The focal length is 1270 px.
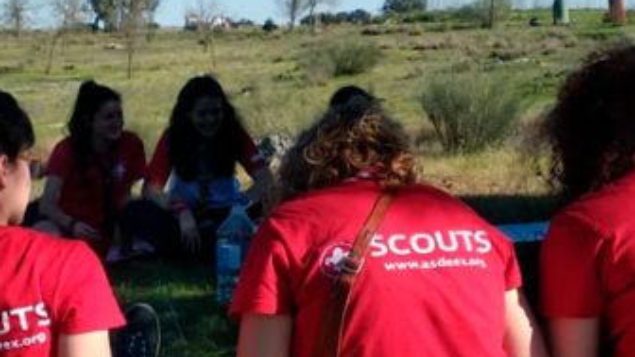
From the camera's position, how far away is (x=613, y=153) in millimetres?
2863

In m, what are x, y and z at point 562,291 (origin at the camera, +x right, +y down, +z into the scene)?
(0.53, 0.25, 2.72)

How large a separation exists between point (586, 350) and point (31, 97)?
27.0m

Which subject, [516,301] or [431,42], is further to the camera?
[431,42]

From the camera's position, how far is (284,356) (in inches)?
103

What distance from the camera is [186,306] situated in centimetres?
612

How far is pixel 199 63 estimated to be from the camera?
42.3 m

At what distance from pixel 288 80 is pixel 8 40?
33.0 metres

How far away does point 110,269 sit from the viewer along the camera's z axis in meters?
7.11

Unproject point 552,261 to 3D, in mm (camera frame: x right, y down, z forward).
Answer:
(512, 180, 2725)

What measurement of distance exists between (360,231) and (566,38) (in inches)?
1597

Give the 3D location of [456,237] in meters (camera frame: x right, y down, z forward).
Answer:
(0.29, 0.12, 2.59)

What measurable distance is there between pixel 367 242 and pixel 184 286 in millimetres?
4170

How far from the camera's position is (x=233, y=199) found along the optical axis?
23.8 feet

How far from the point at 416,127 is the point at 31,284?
14.2m

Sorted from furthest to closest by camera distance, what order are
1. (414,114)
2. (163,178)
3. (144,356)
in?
1. (414,114)
2. (163,178)
3. (144,356)

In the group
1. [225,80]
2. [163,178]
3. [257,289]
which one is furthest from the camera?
[225,80]

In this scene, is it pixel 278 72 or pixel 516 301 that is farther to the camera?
pixel 278 72

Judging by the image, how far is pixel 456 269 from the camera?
2.55 m

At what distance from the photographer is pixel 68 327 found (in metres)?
2.55

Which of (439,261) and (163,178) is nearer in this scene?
(439,261)

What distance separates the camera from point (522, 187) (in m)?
9.67

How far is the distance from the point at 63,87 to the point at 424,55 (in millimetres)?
11281
